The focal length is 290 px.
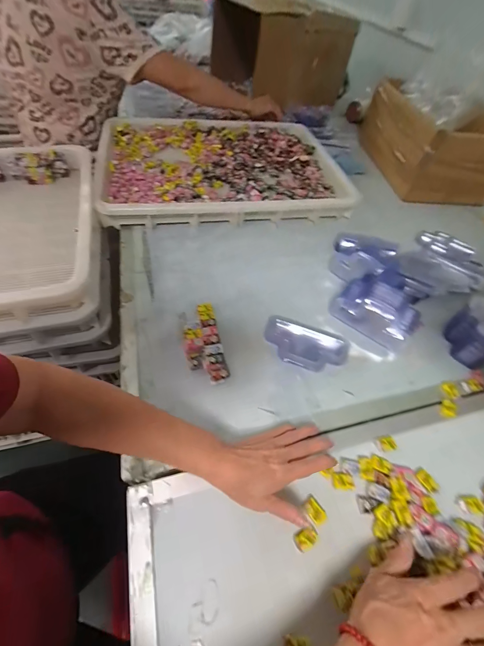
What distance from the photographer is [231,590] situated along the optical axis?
1.031ft

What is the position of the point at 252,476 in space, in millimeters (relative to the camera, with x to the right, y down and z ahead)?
(12, 175, 329)

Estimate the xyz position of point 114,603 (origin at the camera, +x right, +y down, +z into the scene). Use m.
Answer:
(-0.191, 0.419, 0.433)

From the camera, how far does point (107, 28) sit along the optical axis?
67.0 centimetres

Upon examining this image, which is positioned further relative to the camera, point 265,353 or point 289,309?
point 289,309

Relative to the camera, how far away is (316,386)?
0.463m

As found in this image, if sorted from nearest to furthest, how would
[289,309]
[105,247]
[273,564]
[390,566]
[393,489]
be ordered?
[390,566] < [273,564] < [393,489] < [289,309] < [105,247]

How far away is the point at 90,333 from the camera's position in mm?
552

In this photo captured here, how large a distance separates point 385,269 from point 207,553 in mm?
533

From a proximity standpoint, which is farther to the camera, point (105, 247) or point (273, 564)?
point (105, 247)

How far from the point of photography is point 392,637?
25.3 centimetres

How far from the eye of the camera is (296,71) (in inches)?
39.56

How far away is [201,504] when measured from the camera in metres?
0.363

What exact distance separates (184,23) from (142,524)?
1.983 metres

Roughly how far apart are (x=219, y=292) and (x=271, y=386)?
0.217 metres

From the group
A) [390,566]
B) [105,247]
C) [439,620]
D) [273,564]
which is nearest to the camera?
[439,620]

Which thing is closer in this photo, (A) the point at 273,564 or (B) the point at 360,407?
(A) the point at 273,564

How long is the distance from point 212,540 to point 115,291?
0.685 meters

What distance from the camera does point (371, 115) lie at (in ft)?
3.396

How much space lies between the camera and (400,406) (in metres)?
0.460

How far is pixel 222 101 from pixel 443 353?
89.1cm

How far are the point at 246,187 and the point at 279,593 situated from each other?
30.33 inches

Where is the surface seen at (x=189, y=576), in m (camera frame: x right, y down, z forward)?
(-0.057, 0.278, 0.317)
